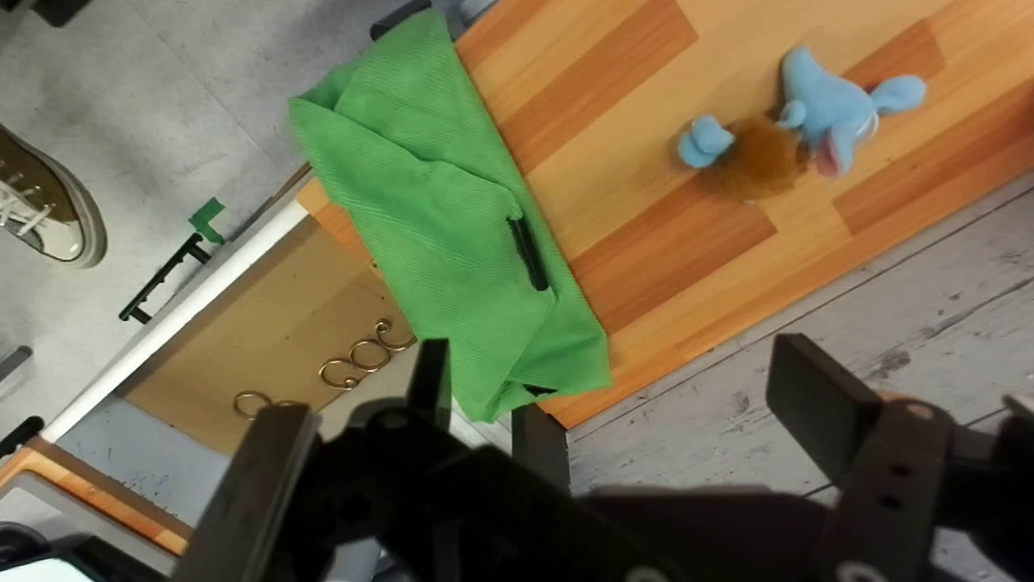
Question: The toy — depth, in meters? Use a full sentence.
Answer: The distance from the camera to the toy comes out to 0.293 metres.

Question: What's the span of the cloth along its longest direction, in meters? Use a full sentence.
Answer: The length of the cloth is about 0.232 metres.

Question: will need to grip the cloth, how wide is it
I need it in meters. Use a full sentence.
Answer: The cloth has a width of 0.098 metres.

